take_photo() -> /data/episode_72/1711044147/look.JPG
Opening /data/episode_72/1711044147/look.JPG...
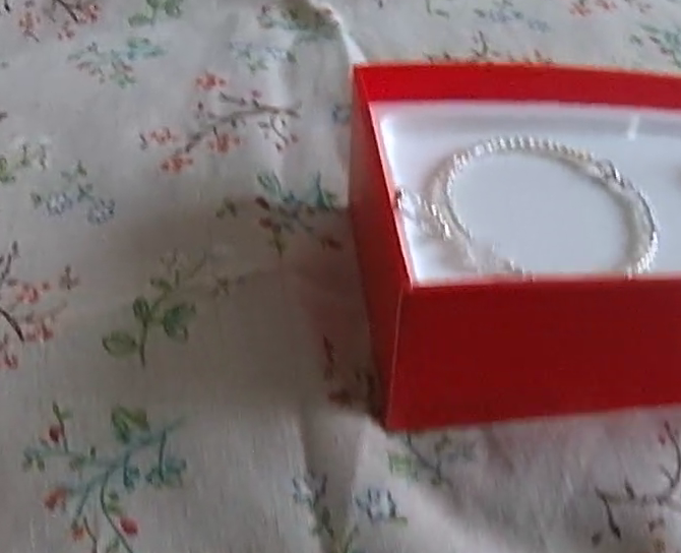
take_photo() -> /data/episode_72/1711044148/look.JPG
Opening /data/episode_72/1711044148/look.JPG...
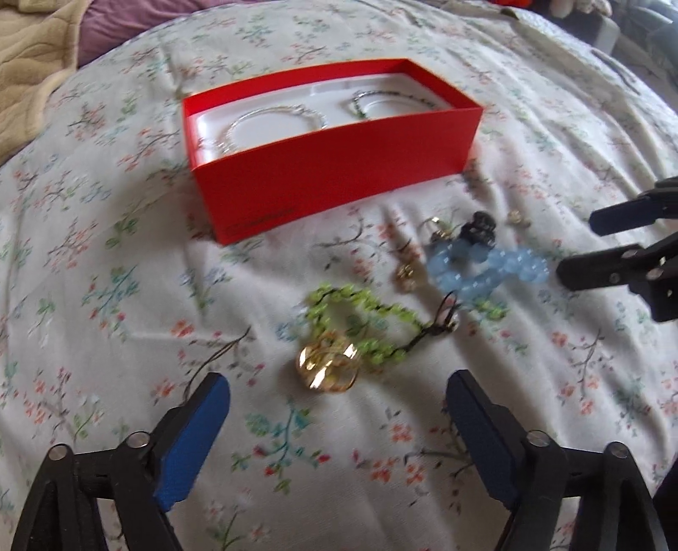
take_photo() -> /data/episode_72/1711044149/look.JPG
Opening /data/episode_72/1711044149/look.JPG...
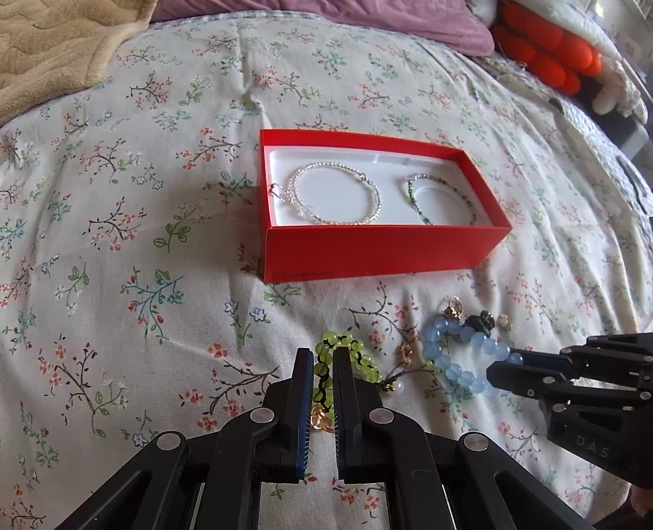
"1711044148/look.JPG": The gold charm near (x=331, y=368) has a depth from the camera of 13.8 centimeters.
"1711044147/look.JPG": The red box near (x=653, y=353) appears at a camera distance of 18.0 centimeters.
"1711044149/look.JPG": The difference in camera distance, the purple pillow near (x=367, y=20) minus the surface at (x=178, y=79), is 18.6 centimeters.
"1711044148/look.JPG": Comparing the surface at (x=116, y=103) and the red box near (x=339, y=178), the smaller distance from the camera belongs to the red box near (x=339, y=178).
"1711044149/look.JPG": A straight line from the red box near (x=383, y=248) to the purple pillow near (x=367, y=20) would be 58.2 centimeters long.
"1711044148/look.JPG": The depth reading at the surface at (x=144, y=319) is 14.3 centimeters.
